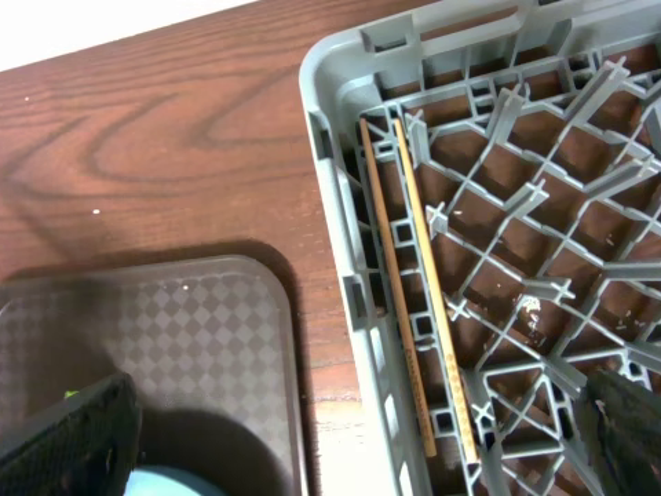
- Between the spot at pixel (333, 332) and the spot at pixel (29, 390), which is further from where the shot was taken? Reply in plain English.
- The farther one is the spot at pixel (29, 390).
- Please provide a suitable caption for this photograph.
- Two slender wooden sticks rest in a grey plastic rack beside a dark tray on a wood-grain table.
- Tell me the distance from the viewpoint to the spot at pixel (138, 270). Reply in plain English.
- About 380mm.
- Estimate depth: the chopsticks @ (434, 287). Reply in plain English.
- 301mm from the camera.
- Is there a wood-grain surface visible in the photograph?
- Yes, there is.
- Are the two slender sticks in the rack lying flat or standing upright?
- Lying flat
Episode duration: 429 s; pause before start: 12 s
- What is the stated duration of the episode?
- 429 s
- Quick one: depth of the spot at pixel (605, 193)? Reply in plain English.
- Estimated at 277mm.
